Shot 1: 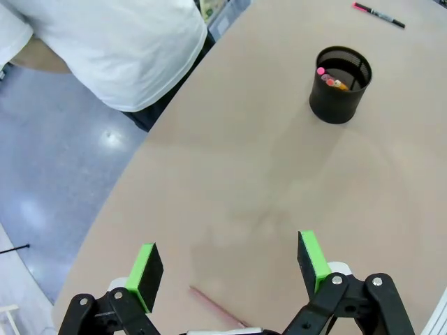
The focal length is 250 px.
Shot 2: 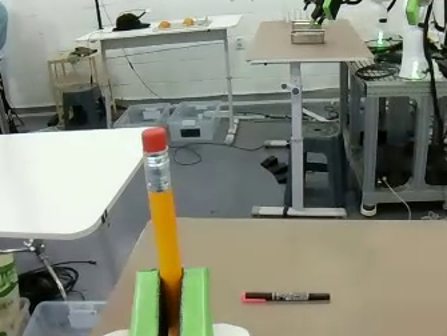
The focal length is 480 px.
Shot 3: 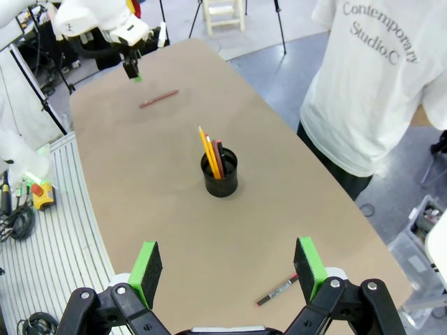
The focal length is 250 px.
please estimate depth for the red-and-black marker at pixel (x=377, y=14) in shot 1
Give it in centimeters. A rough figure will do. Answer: 42 centimetres.
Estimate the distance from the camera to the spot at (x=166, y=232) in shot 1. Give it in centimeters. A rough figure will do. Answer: 40 centimetres.
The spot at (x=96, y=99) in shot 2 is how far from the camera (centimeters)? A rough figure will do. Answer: 376 centimetres.
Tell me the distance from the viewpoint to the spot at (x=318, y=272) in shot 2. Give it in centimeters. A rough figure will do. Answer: 77 centimetres.
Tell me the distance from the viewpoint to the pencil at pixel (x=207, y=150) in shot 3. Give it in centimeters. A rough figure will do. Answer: 57 centimetres.
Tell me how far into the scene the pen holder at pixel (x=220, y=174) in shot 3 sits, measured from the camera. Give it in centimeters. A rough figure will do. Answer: 59 centimetres.
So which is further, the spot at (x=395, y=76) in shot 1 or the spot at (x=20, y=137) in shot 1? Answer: The spot at (x=20, y=137) in shot 1.
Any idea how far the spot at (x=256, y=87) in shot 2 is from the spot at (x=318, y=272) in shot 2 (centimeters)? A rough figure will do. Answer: 375 centimetres.
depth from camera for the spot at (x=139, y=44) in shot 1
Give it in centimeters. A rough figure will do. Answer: 46 centimetres.
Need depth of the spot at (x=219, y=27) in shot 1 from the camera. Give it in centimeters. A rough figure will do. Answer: 154 centimetres.
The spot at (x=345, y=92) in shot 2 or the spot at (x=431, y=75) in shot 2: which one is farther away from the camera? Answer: The spot at (x=345, y=92) in shot 2.
